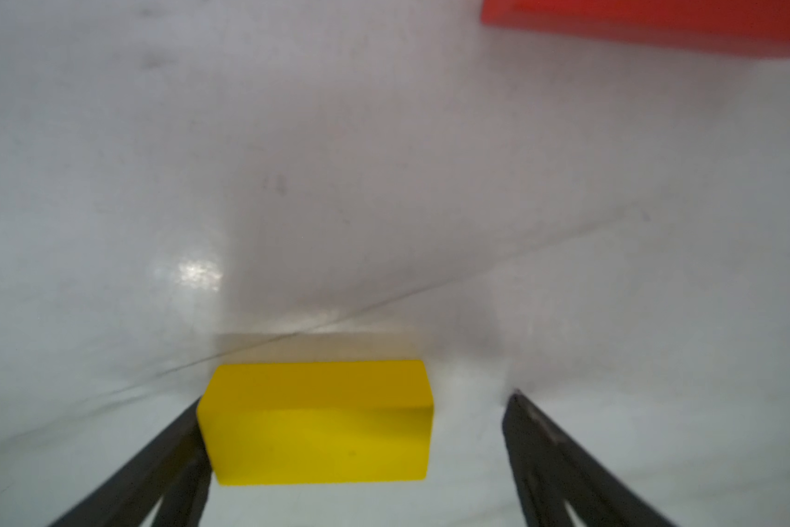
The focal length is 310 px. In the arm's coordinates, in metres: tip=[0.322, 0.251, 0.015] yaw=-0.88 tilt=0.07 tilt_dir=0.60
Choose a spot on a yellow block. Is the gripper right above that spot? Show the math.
Yellow block: at (293, 421)
Where the gripper would land: (357, 412)
Gap right in the picture ≈ -0.017 m
Gap up in the picture ≈ 0.011 m, ignoring height (the point only appears below the landing spot because of the viewpoint)
Picture right, in the arm's axes = (cos(yaw), sin(yaw)) = (cos(-0.88), sin(-0.88)) = (0.637, -0.771)
Picture up, in the arm's axes = (-sin(yaw), cos(yaw)) = (0.771, 0.637)
Move = gap right × picture right + gap up × picture up = -0.017 × (0.637, -0.771) + 0.011 × (0.771, 0.637) = (-0.002, 0.020) m
Target = tip + move = (0.322, 0.251) + (-0.002, 0.020) = (0.320, 0.271) m
Distance to move = √((-0.002)² + 0.020²) = 0.02010 m
Lined up (within 0.02 m)? 0.02010 ≥ 0.02, so no
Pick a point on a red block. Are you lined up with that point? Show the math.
Red block: at (688, 20)
Where the gripper would land: (357, 412)
Gap right in the picture ≈ 0.051 m
Gap up in the picture ≈ 0.093 m
Picture right, in the arm's axes = (cos(yaw), sin(yaw)) = (cos(-0.88), sin(-0.88)) = (0.637, -0.771)
Picture up, in the arm's axes = (-sin(yaw), cos(yaw)) = (0.771, 0.637)
Move = gap right × picture right + gap up × picture up = 0.051 × (0.637, -0.771) + 0.093 × (0.771, 0.637) = (0.104, 0.020) m
Target = tip + move = (0.322, 0.251) + (0.104, 0.020) = (0.426, 0.271) m
Distance to move = √(0.104² + 0.020²) = 0.106 m
Lined up (within 0.02 m)? 0.106 ≥ 0.02, so no
